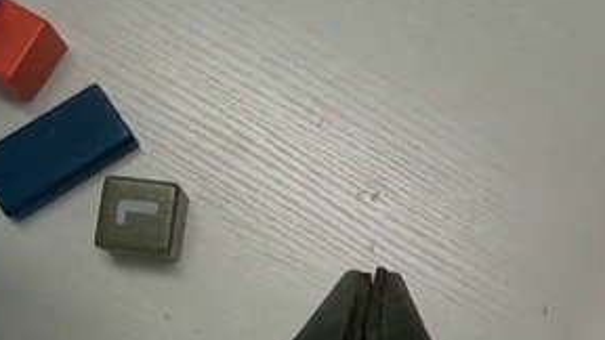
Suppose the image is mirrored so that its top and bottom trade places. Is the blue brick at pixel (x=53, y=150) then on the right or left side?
left

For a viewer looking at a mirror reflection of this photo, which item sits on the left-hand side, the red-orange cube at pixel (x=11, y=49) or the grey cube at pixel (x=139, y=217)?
the grey cube

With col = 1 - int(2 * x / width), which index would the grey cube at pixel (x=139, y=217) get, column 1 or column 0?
column 1

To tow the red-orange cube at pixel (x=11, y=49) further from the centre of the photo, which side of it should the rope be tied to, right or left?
left

